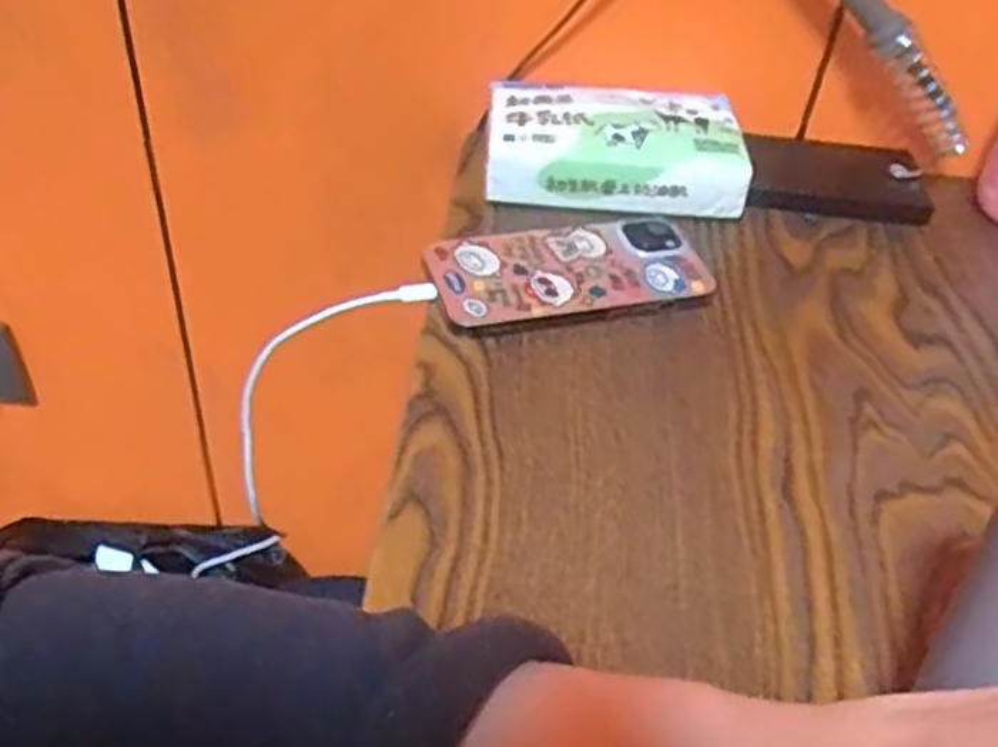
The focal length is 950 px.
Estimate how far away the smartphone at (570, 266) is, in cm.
49.6
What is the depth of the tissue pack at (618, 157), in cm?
55.5
